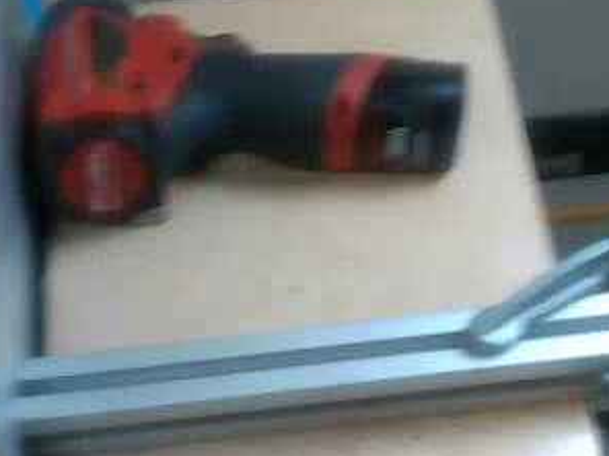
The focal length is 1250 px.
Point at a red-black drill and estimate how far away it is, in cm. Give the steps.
Location: (136, 99)
Edges: (29, 93), (422, 172)
Span in the image = √((422 - 29)² + (172 - 93)²) = 401 px
Actual span ≈ 18.0 cm
Distance = focal length × actual span / span in the image = 1250 × 18.0 / 401 = 56.1 cm
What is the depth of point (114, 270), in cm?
56.0
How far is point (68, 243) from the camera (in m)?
0.57
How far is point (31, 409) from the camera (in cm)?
48.1
